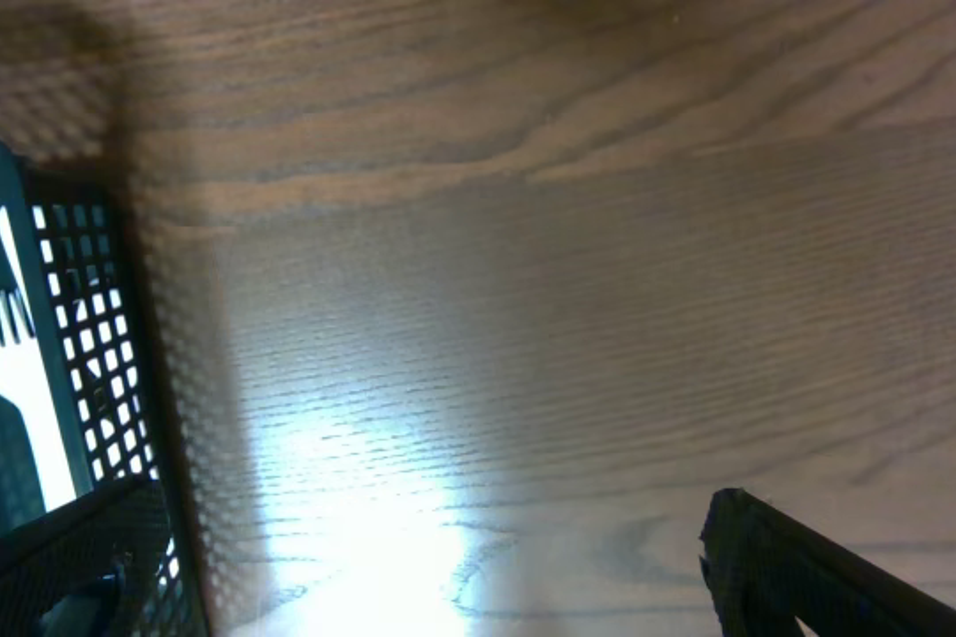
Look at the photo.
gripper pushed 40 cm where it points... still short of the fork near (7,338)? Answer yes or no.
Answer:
no
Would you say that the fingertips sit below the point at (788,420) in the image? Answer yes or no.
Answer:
yes
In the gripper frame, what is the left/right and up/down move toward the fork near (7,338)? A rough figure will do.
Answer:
20 cm left, 5 cm down
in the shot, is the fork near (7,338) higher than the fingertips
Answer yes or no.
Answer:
yes
